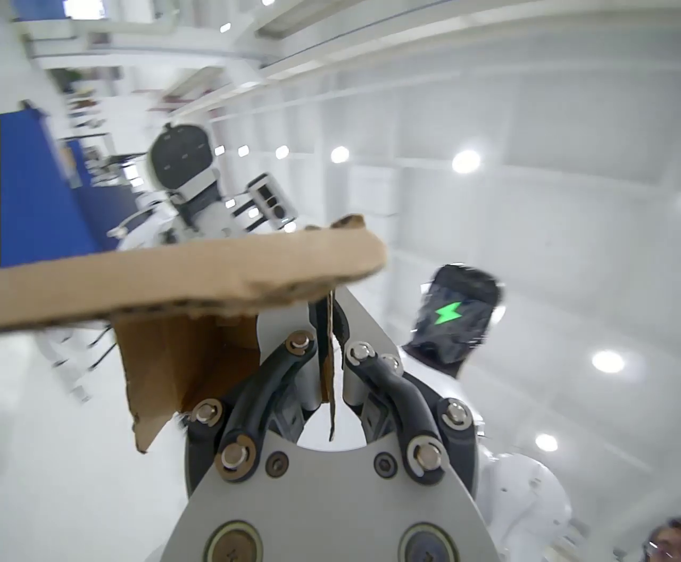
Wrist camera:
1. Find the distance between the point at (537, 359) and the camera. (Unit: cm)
About 489.1 centimetres from the camera.
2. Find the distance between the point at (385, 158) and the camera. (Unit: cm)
About 576.6 centimetres from the camera.
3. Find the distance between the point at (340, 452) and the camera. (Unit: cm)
About 6.1 centimetres from the camera.
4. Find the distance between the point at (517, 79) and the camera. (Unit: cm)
About 397.0 centimetres from the camera.
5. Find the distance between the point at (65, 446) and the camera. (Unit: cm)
About 154.3 centimetres from the camera.
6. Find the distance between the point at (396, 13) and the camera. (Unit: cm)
About 425.1 centimetres from the camera.
